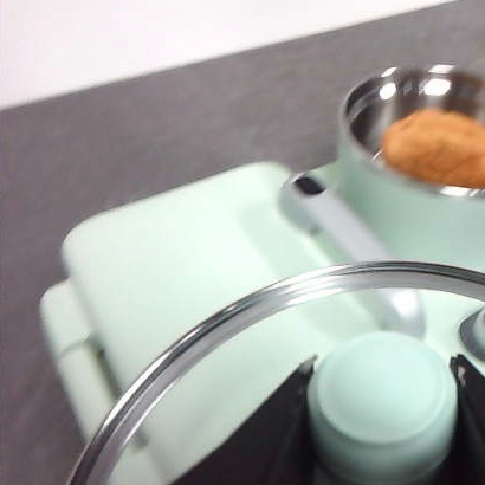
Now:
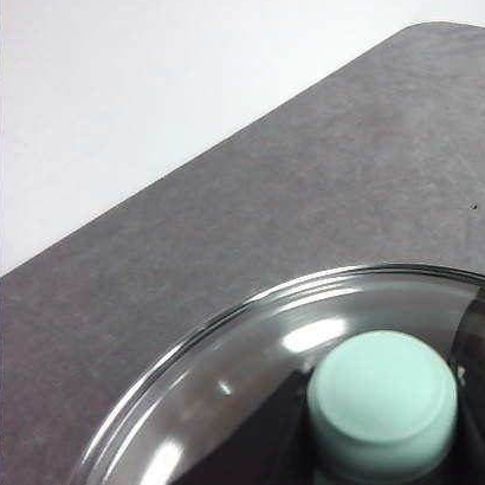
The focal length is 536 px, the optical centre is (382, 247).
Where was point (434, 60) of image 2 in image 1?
out of view
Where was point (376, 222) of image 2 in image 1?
hidden
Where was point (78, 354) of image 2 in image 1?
[278, 100]
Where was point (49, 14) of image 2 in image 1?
out of view
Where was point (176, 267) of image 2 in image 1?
[337, 78]
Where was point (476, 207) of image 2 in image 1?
out of view
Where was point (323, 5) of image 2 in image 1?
out of view
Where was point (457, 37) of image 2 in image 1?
out of view
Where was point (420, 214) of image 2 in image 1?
out of view
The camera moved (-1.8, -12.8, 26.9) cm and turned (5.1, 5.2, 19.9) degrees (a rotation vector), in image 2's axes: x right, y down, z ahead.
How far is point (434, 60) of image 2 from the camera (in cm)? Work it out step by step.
Match in image 1: out of view, so can't triangulate
Estimated depth ~ 67.7 cm
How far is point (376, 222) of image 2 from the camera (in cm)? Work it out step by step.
Match in image 1: hidden, so can't triangulate
Estimated depth ~ 44.5 cm
